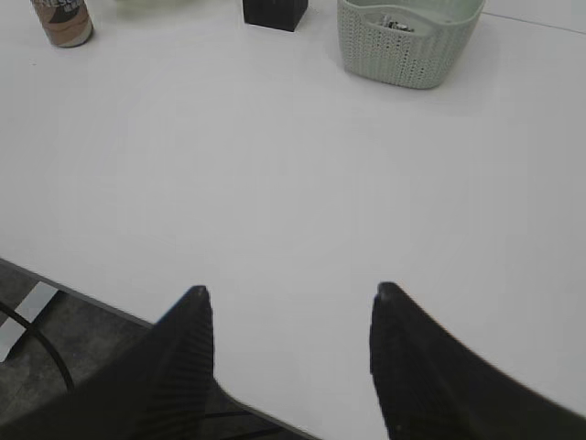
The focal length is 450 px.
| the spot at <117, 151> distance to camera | 47 cm. |
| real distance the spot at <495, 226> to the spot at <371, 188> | 12 cm. |
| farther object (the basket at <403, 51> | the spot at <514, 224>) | The basket at <403, 51>. |
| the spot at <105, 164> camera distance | 46 cm. |
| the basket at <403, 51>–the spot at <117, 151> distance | 32 cm. |
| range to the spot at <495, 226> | 41 cm. |
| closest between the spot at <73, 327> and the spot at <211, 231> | The spot at <211, 231>. |
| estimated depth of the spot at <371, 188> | 44 cm. |
